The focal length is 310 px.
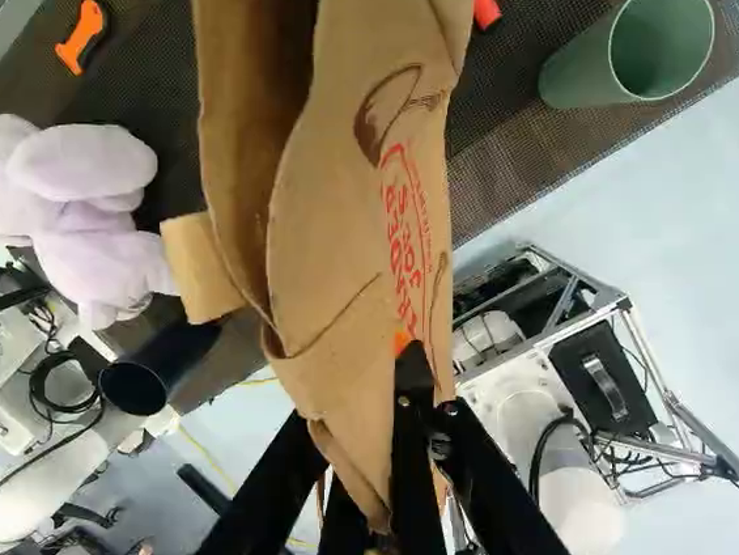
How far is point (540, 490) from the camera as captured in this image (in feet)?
1.500

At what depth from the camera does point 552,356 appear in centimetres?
65.5

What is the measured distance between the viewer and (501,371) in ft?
2.054

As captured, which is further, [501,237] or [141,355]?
[501,237]

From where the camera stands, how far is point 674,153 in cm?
97.5

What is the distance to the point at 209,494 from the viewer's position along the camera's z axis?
1650 mm

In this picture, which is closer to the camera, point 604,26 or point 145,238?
point 604,26

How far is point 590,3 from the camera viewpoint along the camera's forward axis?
1.203 feet

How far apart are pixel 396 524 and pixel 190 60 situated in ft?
1.888

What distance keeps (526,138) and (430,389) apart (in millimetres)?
425

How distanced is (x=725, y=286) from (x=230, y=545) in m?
1.706

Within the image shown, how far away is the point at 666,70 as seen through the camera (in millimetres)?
280

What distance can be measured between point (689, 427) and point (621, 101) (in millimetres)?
694

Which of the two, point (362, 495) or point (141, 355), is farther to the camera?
point (141, 355)

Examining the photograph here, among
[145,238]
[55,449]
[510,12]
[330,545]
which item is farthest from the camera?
[55,449]

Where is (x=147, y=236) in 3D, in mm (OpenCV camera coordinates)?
(-317, -59, 451)

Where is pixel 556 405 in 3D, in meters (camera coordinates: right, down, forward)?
(0.370, 0.252, 0.600)

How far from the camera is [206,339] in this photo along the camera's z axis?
53.7 centimetres

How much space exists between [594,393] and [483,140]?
2.029ft

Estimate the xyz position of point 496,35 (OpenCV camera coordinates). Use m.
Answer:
(0.164, -0.312, 0.392)

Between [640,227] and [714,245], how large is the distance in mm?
292

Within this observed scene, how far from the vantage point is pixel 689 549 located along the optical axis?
1457 millimetres

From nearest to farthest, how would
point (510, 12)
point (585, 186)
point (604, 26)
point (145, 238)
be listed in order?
point (604, 26), point (510, 12), point (145, 238), point (585, 186)
